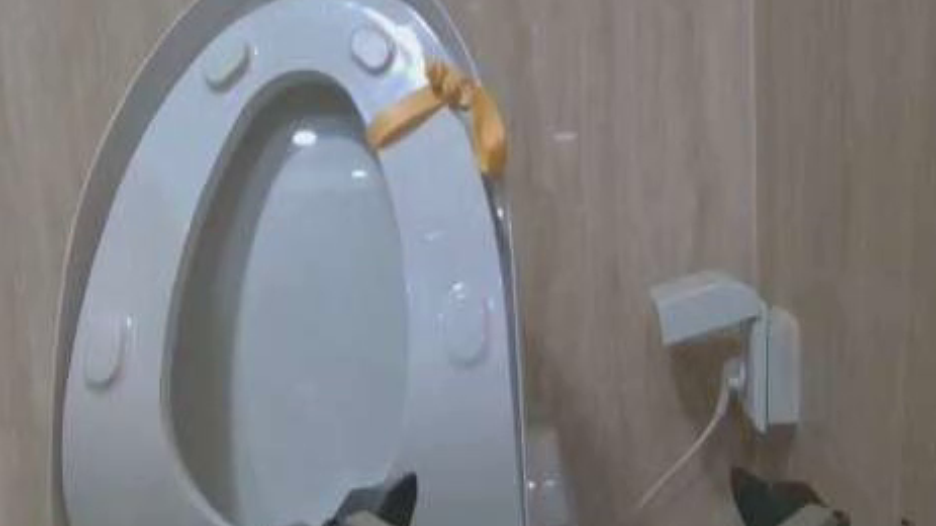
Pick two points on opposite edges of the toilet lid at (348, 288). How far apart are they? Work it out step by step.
Real span ~ 35.9 cm
Opposite edges: (61, 306), (513, 279)
Span in pixels = sqrt((513 - 61)**2 + (306 - 279)**2) = 453 px
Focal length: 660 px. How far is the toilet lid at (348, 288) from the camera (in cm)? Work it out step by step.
Distance = focal length * real span / span in pixels = 660 * 35.9 / 453 = 52.3 cm
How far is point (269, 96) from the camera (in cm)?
54.1
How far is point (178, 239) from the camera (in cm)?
51.7
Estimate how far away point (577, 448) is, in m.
0.820
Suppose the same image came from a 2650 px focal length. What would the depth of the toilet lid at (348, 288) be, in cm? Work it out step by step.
Distance = focal length * real span / span in pixels = 2650 * 35.9 / 453 = 210.0 cm
